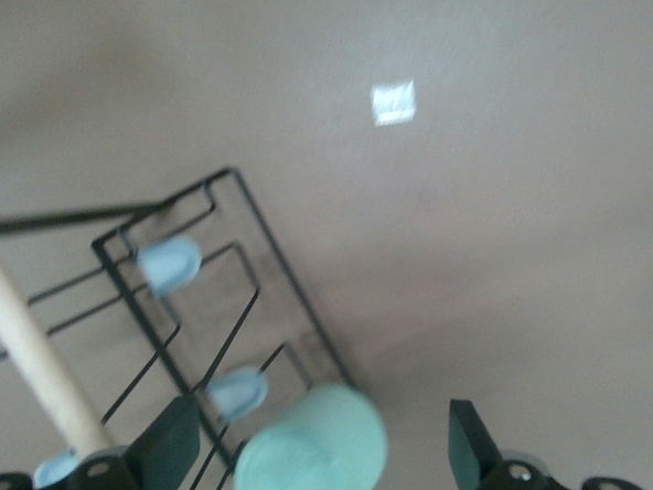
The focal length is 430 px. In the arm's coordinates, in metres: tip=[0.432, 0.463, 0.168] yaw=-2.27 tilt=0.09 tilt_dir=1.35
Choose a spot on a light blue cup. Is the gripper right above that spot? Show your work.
Light blue cup: at (317, 460)
Spot straight below the gripper: (357, 293)
Gap right in the picture: about -0.012 m
Gap up in the picture: about -0.049 m
Picture right, in the arm's axes = (cos(yaw), sin(yaw)) = (cos(-2.27), sin(-2.27)) = (-0.644, -0.765)
Picture up, in the arm's axes = (-sin(yaw), cos(yaw)) = (0.765, -0.644)
Move = gap right * picture right + gap up * picture up = -0.012 * (-0.644, -0.765) + (-0.049) * (0.765, -0.644) = (-0.030, 0.041) m
New position = tip + move = (0.432, 0.463) + (-0.030, 0.041) = (0.402, 0.504) m
Distance to move = sqrt((-0.030)^2 + 0.041^2) = 0.051 m
Lined up (within 0.02 m)? 0.051 >= 0.02, so no
